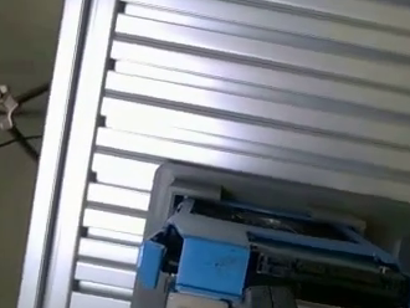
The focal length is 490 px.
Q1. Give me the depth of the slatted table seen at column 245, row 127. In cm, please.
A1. approximately 34.6 centimeters

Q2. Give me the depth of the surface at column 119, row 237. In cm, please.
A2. approximately 35.4 centimeters

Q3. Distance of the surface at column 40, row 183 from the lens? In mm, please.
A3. approximately 356 millimeters

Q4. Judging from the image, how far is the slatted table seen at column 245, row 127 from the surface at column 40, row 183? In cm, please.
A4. approximately 15.2 centimeters

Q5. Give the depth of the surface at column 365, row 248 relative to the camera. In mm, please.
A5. approximately 233 millimeters

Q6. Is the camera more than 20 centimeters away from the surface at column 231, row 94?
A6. yes

